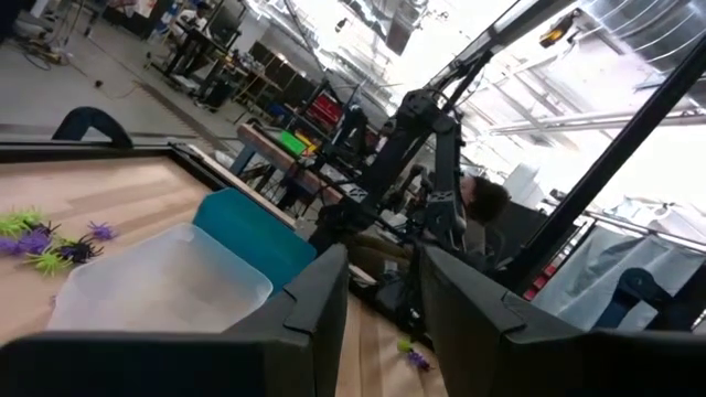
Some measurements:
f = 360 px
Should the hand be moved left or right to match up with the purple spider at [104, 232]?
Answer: left
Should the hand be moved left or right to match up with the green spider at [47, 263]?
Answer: left
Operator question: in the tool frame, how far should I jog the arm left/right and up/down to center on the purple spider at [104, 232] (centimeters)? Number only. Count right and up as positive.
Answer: -29.8, -11.6
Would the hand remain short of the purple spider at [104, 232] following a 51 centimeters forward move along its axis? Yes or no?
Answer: No.
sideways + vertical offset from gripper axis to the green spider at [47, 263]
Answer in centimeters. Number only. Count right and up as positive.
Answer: -28.6, -10.4
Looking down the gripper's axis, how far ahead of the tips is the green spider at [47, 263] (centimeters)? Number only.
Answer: 18.1
